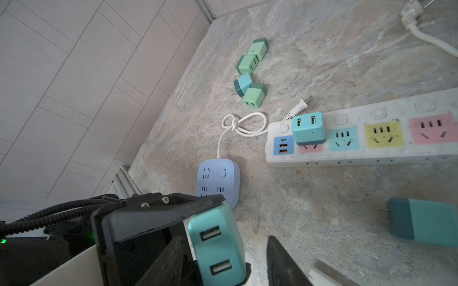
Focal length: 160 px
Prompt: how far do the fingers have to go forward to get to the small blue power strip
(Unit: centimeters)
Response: Around 21.5 centimetres forward.

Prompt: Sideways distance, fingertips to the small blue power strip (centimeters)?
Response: 1.2 centimetres left or so.

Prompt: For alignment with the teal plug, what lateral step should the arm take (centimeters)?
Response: Maybe 0.3 centimetres left.

